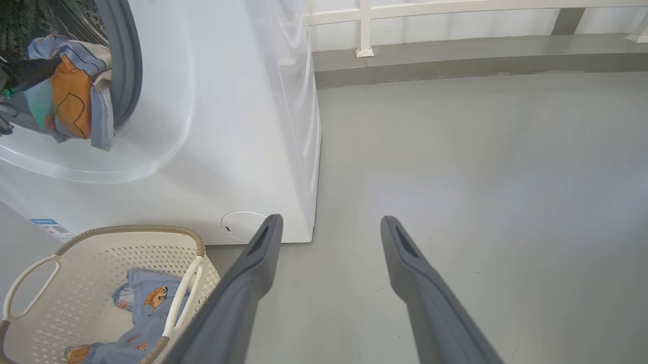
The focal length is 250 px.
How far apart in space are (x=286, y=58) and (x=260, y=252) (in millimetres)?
315

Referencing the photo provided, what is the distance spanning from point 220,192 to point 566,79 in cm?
116.5

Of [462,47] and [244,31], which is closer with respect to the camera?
[244,31]

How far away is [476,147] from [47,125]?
0.826m

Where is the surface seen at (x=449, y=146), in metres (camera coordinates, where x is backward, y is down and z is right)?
(-0.669, -0.089, 0.340)

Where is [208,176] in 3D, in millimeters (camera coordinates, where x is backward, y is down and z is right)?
(-366, -5, -170)

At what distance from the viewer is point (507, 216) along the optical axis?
504 mm

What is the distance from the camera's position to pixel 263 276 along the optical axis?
0.251 feet

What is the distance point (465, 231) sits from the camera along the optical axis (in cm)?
49.3

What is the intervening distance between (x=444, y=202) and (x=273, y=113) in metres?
0.434

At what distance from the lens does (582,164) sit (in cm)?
56.8

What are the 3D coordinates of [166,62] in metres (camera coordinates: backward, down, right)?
(-0.267, -0.129, -0.172)

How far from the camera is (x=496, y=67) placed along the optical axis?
877 mm

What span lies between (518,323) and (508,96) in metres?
0.722

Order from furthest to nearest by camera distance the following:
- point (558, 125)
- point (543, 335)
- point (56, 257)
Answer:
point (558, 125) > point (56, 257) > point (543, 335)

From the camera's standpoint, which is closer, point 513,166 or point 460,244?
point 460,244

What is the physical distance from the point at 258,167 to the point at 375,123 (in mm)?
527

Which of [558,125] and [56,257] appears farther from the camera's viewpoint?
[558,125]

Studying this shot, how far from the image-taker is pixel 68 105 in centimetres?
27.2

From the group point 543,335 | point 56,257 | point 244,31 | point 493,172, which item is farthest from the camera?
point 493,172

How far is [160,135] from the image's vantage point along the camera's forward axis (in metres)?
0.336

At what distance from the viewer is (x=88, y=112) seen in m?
0.278

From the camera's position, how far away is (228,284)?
67 millimetres
